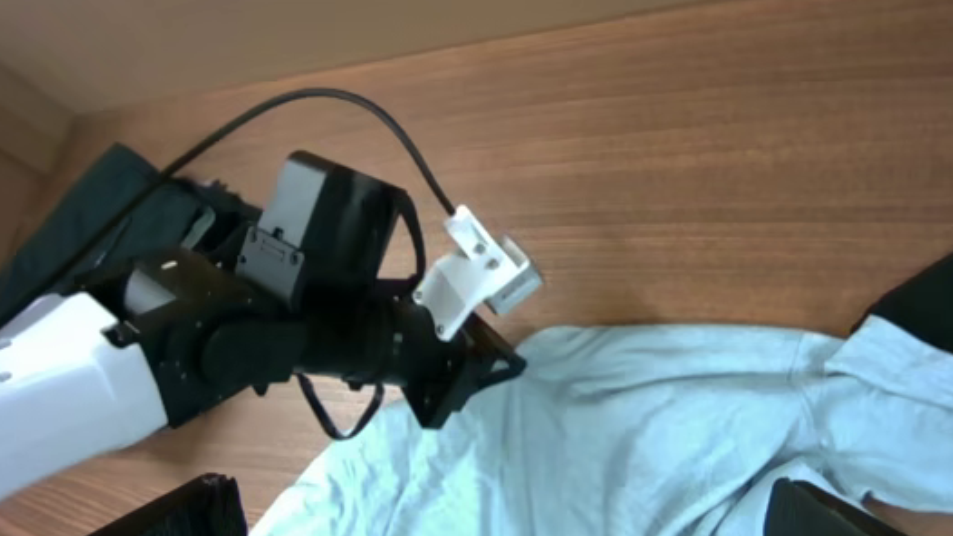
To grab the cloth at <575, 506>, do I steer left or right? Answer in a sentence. Relative to the gripper, the cloth at <575, 506> is on the right.
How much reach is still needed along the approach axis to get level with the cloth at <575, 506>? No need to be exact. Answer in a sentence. The along-axis distance from the fingertips to the cloth at <575, 506> works out to 10 in.
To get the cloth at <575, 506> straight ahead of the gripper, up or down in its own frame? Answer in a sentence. In the gripper frame, the vertical direction toward the cloth at <575, 506> is down.
